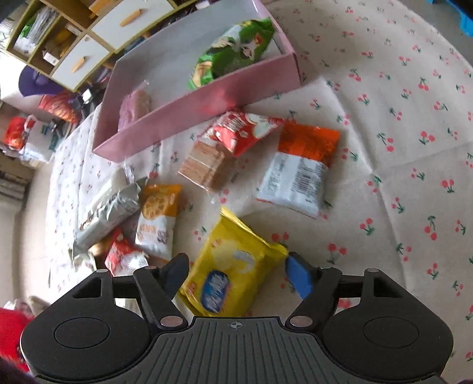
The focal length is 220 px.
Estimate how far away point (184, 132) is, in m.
0.233
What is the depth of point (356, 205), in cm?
14.8
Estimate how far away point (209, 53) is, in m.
0.184
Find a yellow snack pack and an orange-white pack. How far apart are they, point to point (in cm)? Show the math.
Yellow snack pack: at (233, 271), depth ≈ 13.3 cm
Orange-white pack: at (299, 175), depth ≈ 16.1 cm
Offset in the image plane ≈ 8.1 cm
Depth offset = 16.1 - 13.3 = 2.8 cm
Distance = sqrt(offset in the image plane^2 + depth offset^2) = sqrt(8.1^2 + 2.8^2) = 8.6 cm
